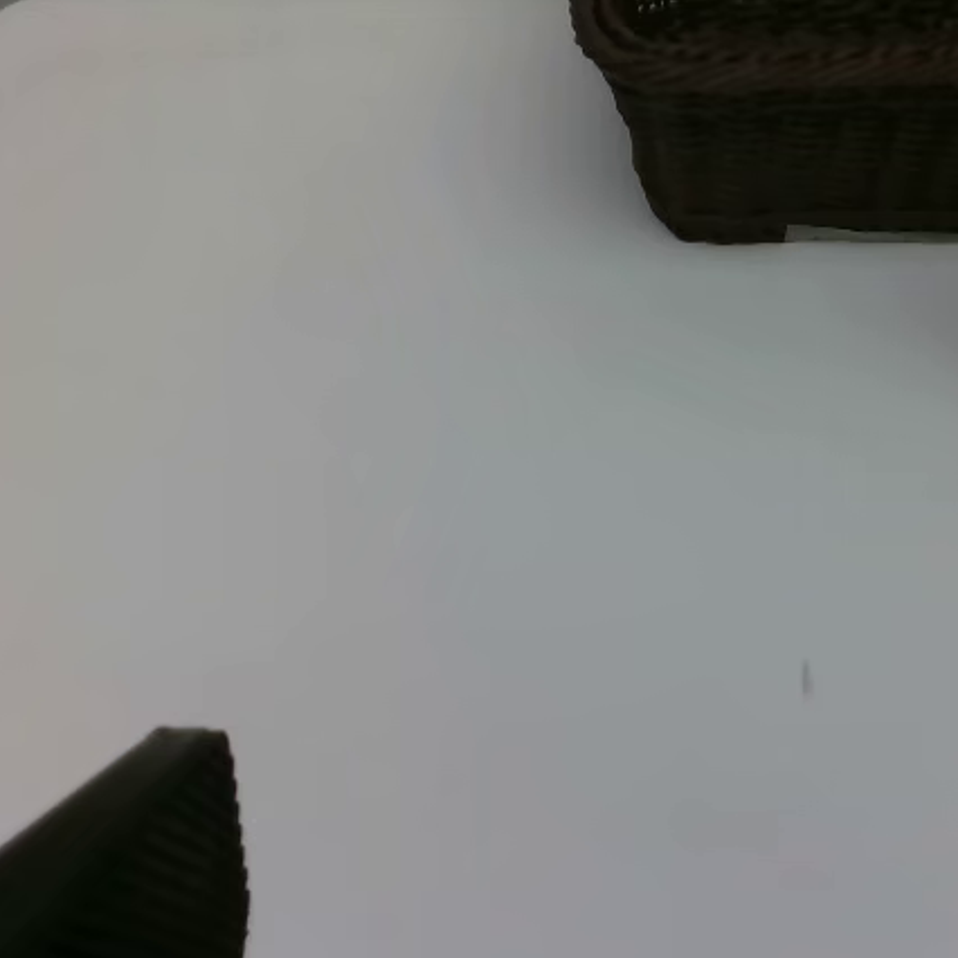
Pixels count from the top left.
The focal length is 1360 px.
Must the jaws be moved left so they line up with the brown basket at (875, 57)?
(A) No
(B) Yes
(A) No
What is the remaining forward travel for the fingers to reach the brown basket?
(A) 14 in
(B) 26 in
(A) 14 in
